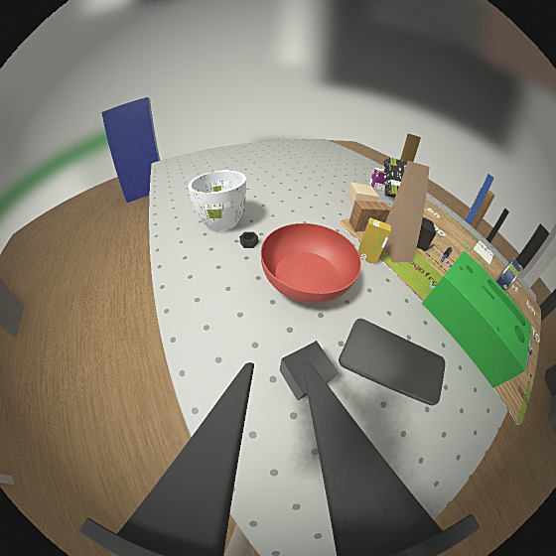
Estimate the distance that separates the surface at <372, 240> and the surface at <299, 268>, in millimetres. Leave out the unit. 118
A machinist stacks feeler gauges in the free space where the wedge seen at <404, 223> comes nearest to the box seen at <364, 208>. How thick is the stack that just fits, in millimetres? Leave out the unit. 24
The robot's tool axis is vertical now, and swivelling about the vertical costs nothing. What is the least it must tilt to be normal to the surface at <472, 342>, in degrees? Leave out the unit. 90
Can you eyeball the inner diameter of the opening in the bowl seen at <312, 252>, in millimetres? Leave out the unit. 123
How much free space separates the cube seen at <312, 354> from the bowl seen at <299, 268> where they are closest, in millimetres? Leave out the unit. 48
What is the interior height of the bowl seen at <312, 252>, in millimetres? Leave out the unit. 39
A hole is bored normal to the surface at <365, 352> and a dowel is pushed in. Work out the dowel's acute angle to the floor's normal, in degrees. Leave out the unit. 0
